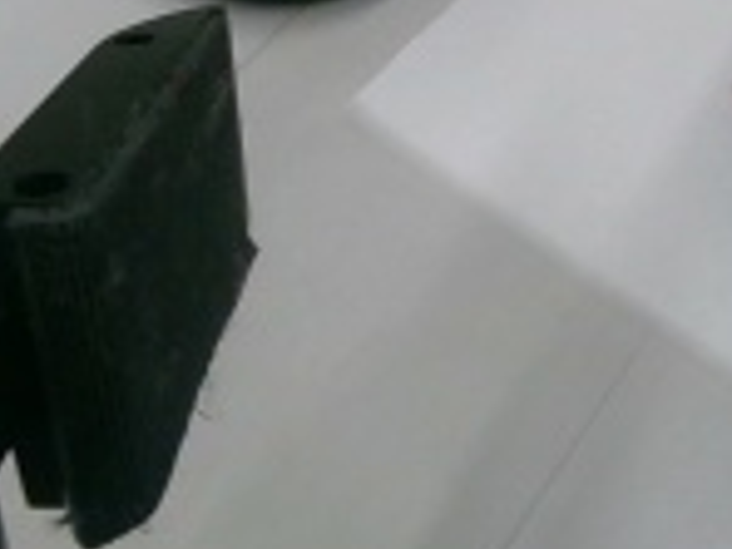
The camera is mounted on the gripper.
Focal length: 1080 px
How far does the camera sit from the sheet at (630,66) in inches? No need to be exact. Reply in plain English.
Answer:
The depth of the sheet at (630,66) is 8 inches.
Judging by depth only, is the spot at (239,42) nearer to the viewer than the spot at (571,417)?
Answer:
nope
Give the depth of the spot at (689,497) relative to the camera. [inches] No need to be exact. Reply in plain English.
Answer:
The distance between the lens and the spot at (689,497) is 6 inches.
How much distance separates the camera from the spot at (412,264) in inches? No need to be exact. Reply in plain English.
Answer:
The picture puts the spot at (412,264) at a depth of 7 inches.
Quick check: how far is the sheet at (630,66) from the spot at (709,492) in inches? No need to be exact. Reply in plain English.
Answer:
The Euclidean distance from the sheet at (630,66) to the spot at (709,492) measures 3 inches.
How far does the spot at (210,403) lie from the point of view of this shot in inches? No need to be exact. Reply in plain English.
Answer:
The camera sees the spot at (210,403) at a depth of 7 inches.
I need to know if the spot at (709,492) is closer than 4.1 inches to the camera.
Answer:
nope
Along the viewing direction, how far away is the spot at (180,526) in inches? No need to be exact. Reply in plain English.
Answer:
The picture puts the spot at (180,526) at a depth of 7 inches.
